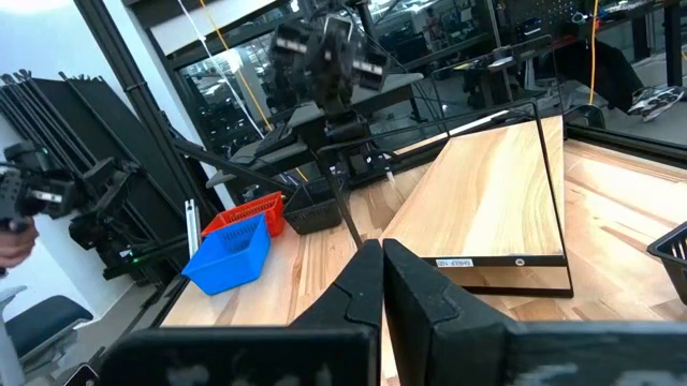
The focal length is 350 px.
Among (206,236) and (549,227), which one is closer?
(549,227)

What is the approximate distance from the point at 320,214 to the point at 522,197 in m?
0.332

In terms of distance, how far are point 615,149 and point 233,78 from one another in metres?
3.498

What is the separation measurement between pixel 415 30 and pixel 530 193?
3200 mm

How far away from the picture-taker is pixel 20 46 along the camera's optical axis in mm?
2550

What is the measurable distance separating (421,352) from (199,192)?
2.556 ft

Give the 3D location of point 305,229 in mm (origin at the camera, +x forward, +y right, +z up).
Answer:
(631, -83, -67)

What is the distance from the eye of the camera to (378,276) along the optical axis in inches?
3.10

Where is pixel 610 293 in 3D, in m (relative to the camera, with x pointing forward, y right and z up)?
(0.294, 0.220, -0.085)

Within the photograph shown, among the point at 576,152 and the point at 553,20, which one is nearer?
the point at 576,152

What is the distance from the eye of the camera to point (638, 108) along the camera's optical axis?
255.7cm

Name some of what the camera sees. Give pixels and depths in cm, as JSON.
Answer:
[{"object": "shelf", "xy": [472, 204], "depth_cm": 42.2}]

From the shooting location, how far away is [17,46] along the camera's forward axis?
2540mm

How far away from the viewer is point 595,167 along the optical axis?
1.581 ft

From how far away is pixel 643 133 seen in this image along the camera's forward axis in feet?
7.836

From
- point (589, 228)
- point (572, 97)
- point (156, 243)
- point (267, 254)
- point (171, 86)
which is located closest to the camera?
point (589, 228)

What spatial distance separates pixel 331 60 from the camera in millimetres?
539

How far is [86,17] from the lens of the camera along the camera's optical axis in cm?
63.8
